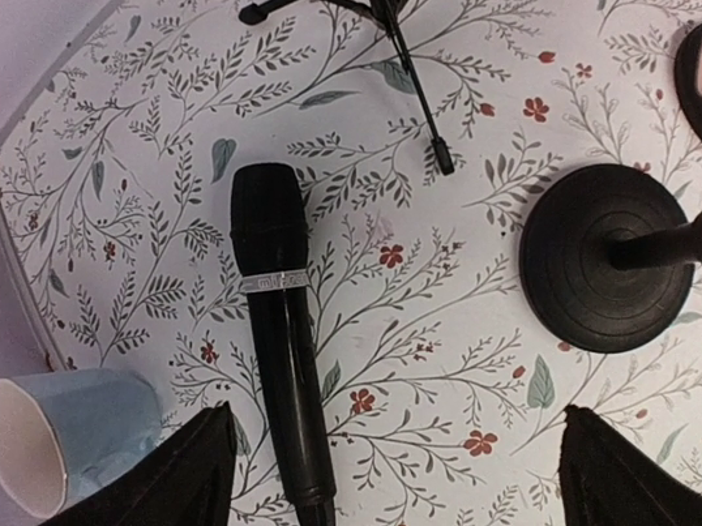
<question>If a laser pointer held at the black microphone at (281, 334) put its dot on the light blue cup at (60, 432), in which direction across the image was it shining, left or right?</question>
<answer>left</answer>
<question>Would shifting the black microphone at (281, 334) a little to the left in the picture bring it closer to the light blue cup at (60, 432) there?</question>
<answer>yes</answer>
